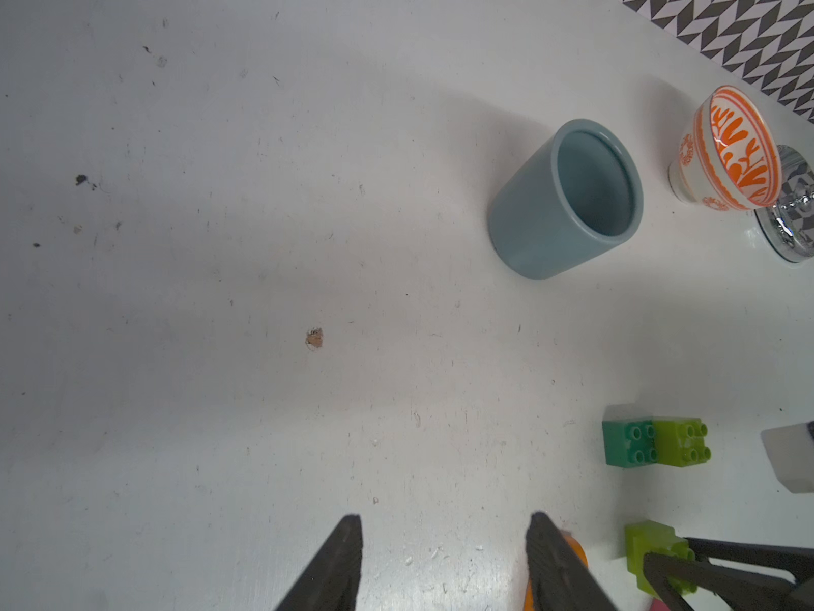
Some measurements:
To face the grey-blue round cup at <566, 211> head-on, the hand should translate 3.1 in to the right and 2.2 in up.
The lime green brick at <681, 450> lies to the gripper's right.
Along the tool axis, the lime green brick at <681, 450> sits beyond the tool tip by 5.0 in.
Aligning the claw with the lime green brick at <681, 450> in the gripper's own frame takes 7.4 in to the right and 4.0 in down.
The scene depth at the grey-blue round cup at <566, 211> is 7.7 in.
